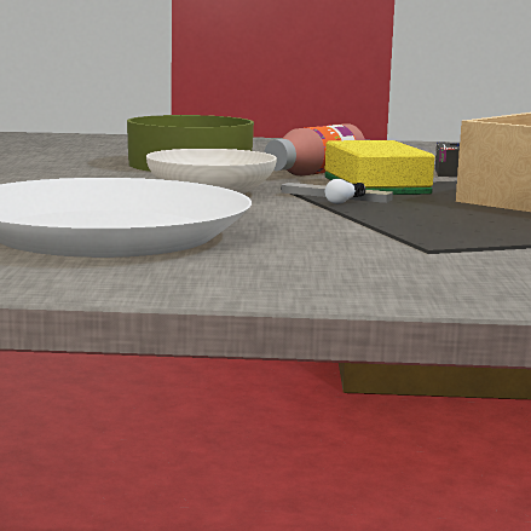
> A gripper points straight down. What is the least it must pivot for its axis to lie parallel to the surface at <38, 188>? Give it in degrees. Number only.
44
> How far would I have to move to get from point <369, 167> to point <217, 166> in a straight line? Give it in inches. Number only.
5.6
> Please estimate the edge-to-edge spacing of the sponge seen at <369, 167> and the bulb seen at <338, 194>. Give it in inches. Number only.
1.2
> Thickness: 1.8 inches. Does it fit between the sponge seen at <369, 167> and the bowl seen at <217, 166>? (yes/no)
Yes.
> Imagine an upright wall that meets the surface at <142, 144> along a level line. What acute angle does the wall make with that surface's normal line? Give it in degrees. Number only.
88
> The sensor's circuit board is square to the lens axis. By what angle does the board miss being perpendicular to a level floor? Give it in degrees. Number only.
13
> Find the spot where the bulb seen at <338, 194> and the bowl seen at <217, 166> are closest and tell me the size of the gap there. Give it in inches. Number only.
2.1
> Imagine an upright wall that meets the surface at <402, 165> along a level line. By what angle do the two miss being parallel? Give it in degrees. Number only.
0
